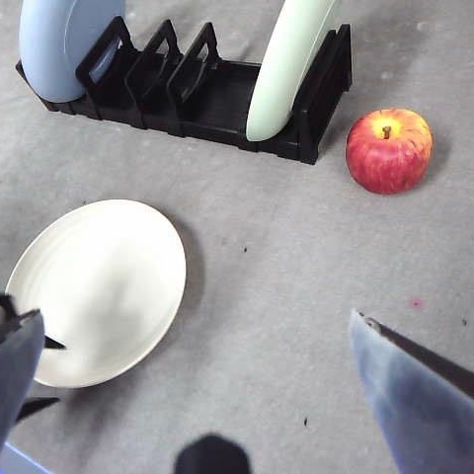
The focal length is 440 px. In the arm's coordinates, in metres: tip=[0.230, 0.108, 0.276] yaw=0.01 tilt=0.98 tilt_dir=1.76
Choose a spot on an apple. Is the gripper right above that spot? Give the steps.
Apple: pixel (389, 150)
Spot straight below the gripper: (293, 451)
Gap right in the picture ≈ 0.110 m
Gap up in the picture ≈ 0.216 m
Picture right, in the arm's axes = (cos(yaw), sin(yaw)) = (cos(0.01), sin(0.01)) = (1.000, 0.010)
Picture up, in the arm's axes = (-sin(yaw), cos(yaw)) = (-0.010, 1.000)
Move = gap right × picture right + gap up × picture up = 0.110 × (1.000, 0.010) + 0.216 × (-0.010, 1.000) = (0.108, 0.217) m
Target = tip + move = (0.230, 0.108) + (0.108, 0.217) = (0.338, 0.325) m
Length of the move = √(0.108² + 0.217²) = 0.242 m
Lined up (within 0.02 m)? 0.242 ≥ 0.02, so no
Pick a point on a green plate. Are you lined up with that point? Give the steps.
Green plate: pixel (288, 64)
Spot straight below the gripper: (293, 451)
Gap right in the picture ≈ 0.037 m
Gap up in the picture ≈ 0.249 m
Picture right, in the arm's axes = (cos(yaw), sin(yaw)) = (cos(0.01), sin(0.01)) = (1.000, 0.010)
Picture up, in the arm's axes = (-sin(yaw), cos(yaw)) = (-0.010, 1.000)
Move = gap right × picture right + gap up × picture up = 0.037 × (1.000, 0.010) + 0.249 × (-0.010, 1.000) = (0.035, 0.249) m
Target = tip + move = (0.230, 0.108) + (0.035, 0.249) = (0.265, 0.357) m
Length of the move = √(0.035² + 0.249²) = 0.251 m
Lined up (within 0.02 m)? 0.251 ≥ 0.02, so no
